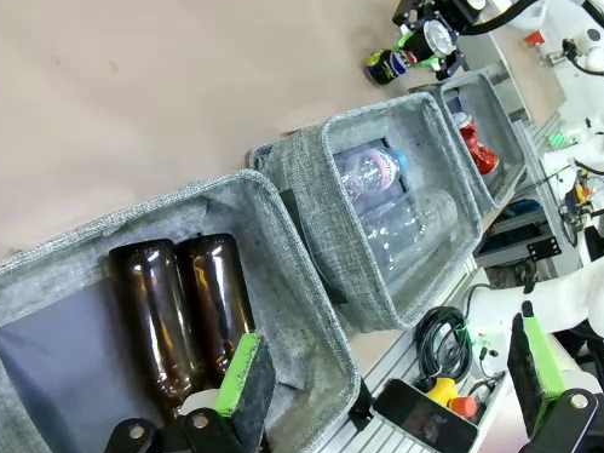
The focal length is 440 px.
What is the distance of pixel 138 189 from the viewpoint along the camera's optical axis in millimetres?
370

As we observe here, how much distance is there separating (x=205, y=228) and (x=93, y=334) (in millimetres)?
138

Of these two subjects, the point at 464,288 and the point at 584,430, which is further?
the point at 464,288

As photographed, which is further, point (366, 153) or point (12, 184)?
point (366, 153)

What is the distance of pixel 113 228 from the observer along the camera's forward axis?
26.7 centimetres

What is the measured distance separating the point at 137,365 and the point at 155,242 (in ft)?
0.336

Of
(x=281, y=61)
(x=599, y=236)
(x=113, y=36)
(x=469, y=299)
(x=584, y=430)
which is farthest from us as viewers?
(x=599, y=236)

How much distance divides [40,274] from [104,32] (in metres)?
0.248

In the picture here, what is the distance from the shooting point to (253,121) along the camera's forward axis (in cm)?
47.9

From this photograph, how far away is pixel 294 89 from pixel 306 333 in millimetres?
307

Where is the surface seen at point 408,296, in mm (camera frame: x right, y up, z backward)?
(122, -80, -489)

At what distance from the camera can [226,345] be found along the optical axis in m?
0.328

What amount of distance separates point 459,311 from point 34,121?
0.801m

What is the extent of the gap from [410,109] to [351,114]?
188 mm

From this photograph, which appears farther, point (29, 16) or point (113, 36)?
point (113, 36)

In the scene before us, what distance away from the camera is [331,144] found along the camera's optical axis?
51.5cm

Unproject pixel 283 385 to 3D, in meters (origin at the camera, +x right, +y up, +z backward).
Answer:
(-0.018, -0.153, -0.403)

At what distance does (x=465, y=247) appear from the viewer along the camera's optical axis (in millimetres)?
563

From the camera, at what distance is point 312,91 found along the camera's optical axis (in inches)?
22.14

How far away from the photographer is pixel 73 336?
29.4 centimetres

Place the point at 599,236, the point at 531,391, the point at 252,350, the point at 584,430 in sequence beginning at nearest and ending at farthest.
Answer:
1. the point at 584,430
2. the point at 531,391
3. the point at 252,350
4. the point at 599,236

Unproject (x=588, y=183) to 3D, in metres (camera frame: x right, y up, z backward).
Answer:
(1.607, 0.236, -2.094)

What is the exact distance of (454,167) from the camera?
0.598m
